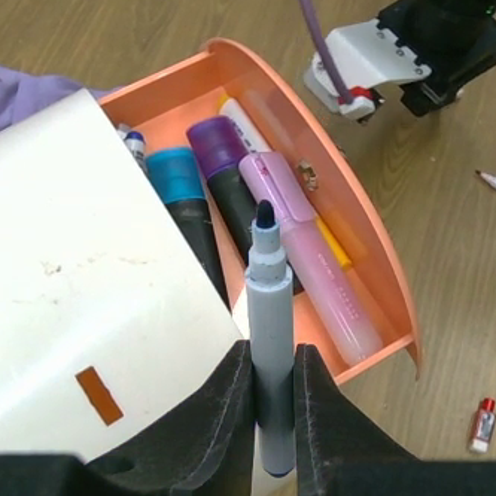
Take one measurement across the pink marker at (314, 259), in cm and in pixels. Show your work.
True size ≈ 11.2 cm
Endpoints: (256, 154), (368, 356)
Size in the image = √((368 − 256)² + (356 − 154)²) = 231 px
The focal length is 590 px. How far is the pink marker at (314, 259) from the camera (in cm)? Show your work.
Distance from the camera = focal length × true size ÷ size in the image = 590 × 11.2 ÷ 231 = 28.6 cm
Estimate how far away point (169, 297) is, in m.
0.217
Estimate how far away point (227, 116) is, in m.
0.317
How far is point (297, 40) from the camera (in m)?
0.581
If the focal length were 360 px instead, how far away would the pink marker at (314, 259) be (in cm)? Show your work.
Distance from the camera = focal length × true size ÷ size in the image = 360 × 11.2 ÷ 231 = 17.5 cm
